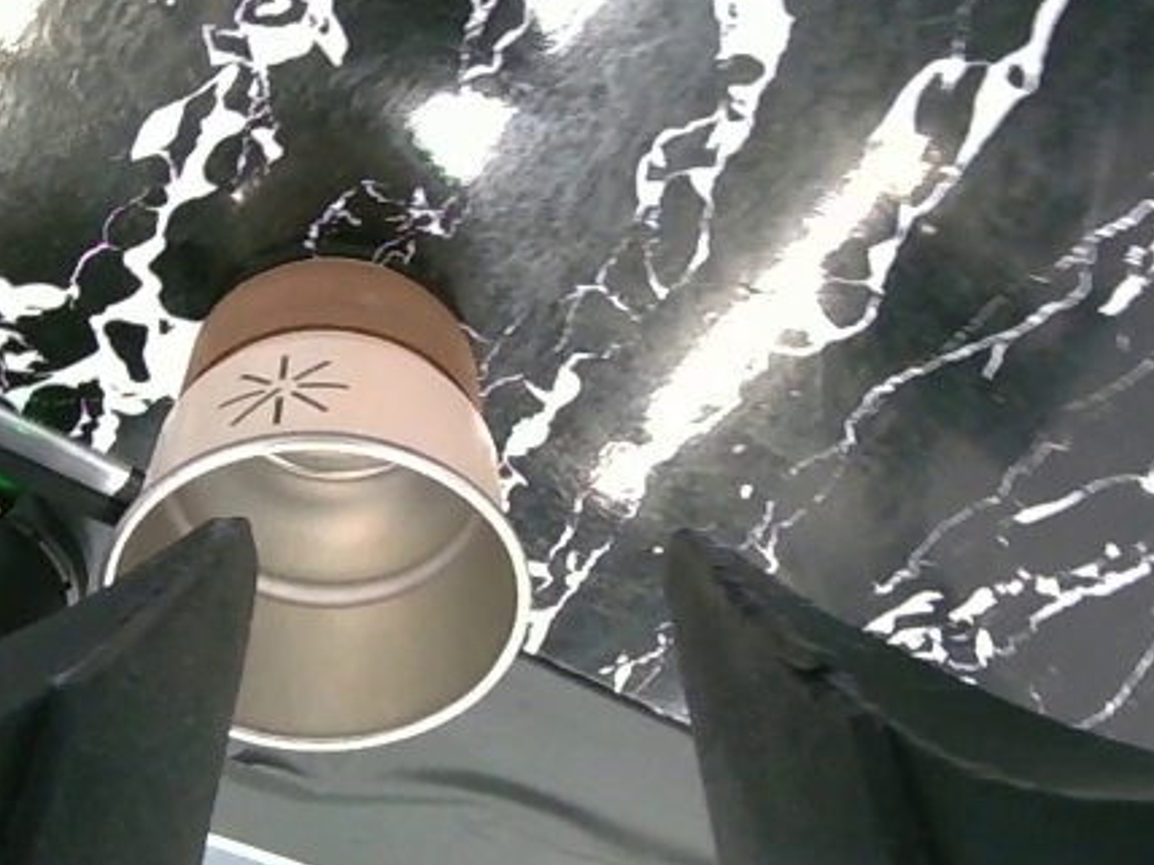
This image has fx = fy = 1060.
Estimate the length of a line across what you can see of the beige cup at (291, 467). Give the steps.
Real size ≈ 10.0 cm
Endpoints: (246, 283), (360, 746)
Size in pixels = √((360 - 246)² + (746 - 283)²) = 477 px
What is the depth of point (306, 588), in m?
0.238
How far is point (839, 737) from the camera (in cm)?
8.6
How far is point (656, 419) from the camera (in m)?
0.274
